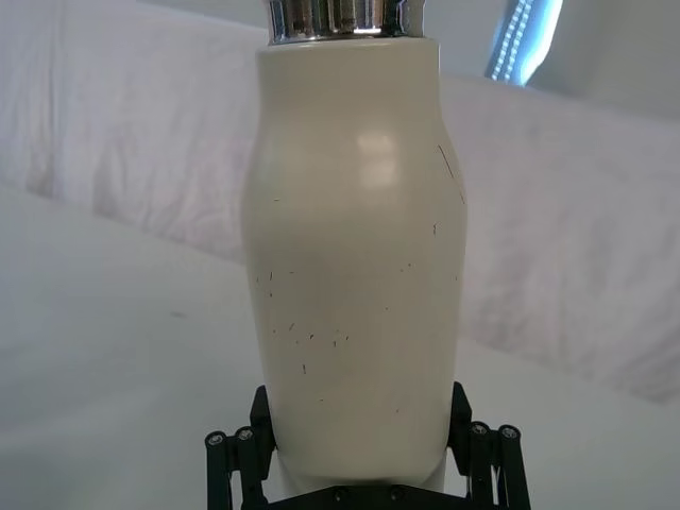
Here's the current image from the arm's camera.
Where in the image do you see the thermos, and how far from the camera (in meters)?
353,276, 0.104 metres
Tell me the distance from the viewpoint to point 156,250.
about 0.595 metres
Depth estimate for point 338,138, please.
about 0.096 metres
